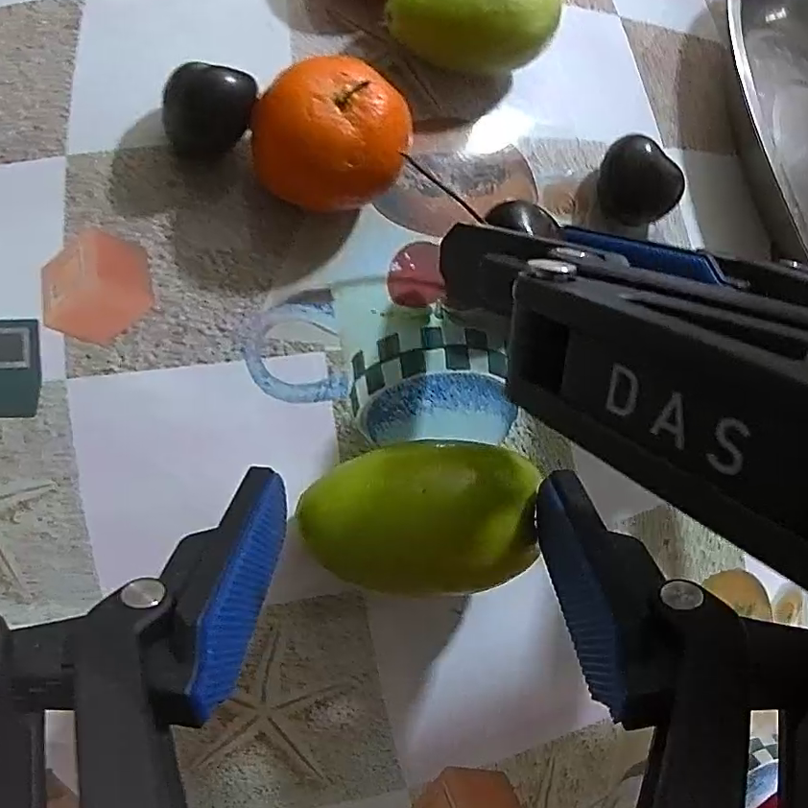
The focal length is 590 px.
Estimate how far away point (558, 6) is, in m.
0.160
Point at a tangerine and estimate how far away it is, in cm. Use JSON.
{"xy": [328, 128], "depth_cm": 12.7}
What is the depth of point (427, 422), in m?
0.155
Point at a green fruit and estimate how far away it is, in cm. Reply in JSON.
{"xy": [408, 518], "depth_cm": 11.6}
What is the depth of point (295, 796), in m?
0.122
